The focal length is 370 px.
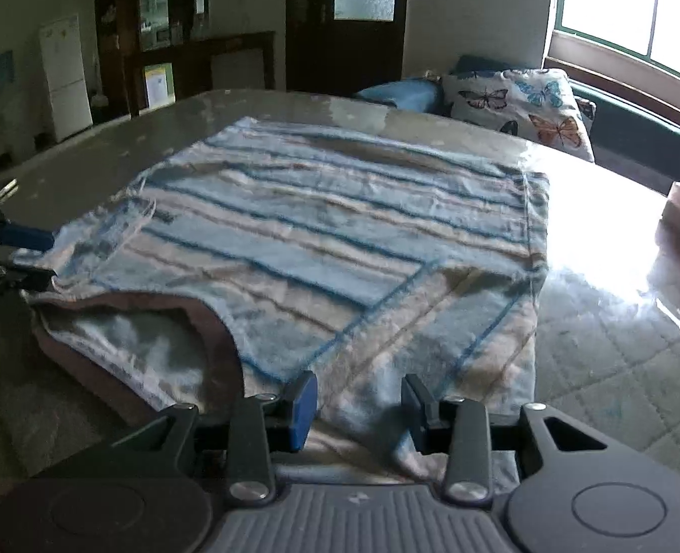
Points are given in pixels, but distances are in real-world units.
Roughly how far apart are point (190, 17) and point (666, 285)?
11.243 feet

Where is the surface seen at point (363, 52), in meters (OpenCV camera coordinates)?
(0.135, -1.463, 2.120)

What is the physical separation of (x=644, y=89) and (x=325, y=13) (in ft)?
7.21

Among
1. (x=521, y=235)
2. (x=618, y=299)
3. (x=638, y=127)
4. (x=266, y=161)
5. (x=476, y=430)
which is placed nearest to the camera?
(x=476, y=430)

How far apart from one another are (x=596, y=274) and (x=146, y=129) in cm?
68.1

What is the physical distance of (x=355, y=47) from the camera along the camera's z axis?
2127 millimetres

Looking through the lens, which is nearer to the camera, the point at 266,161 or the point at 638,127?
the point at 266,161

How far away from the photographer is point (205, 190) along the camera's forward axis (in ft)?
1.13

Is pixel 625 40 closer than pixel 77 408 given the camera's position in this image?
No

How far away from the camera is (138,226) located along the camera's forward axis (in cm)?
28.6

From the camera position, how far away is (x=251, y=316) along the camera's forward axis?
8.25 inches

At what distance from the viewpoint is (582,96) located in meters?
1.33

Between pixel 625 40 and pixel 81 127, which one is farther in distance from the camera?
pixel 81 127

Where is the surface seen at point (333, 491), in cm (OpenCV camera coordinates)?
(-0.2, 3.7, 5.6)

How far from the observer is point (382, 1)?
6.884ft

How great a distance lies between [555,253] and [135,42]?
4685 millimetres

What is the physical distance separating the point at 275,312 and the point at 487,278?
13.4cm

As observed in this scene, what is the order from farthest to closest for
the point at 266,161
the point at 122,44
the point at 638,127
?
the point at 122,44 > the point at 638,127 > the point at 266,161

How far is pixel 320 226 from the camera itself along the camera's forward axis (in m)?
0.29

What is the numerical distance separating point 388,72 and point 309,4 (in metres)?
0.79

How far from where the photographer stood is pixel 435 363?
0.18 meters

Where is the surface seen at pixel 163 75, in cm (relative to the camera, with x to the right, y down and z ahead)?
(-214.2, -242.8, 365.4)

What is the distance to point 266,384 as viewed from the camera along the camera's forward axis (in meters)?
0.17
